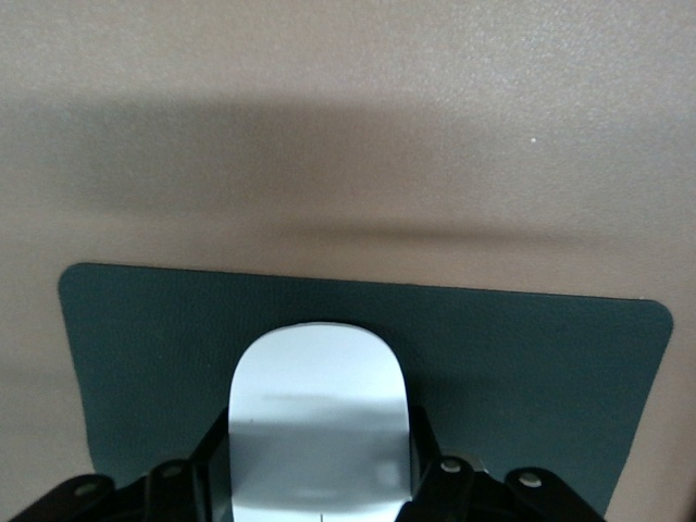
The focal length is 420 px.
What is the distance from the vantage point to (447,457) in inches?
4.52

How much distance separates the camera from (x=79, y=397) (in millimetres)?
163

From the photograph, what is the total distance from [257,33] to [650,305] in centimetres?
15.2

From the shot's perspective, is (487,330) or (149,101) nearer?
(149,101)

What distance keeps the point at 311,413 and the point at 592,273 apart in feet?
0.343

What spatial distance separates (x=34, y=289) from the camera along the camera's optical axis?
0.484 ft

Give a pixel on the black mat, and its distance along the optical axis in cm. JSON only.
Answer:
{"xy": [523, 369], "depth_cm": 15.2}

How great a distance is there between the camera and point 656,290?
14.0 cm

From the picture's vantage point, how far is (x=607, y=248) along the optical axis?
136mm

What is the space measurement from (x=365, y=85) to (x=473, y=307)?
0.262 feet

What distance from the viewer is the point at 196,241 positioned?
0.140 m

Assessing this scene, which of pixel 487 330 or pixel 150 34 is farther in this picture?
pixel 487 330

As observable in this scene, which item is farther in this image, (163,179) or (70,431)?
(70,431)

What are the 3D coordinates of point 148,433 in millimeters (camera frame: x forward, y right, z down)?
(168, -81, 67)

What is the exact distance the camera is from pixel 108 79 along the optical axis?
12.3 centimetres

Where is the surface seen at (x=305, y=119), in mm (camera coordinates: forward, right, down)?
(125, -14, -44)

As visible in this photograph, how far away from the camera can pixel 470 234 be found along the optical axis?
13.6 cm

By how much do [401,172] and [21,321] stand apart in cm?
14.6
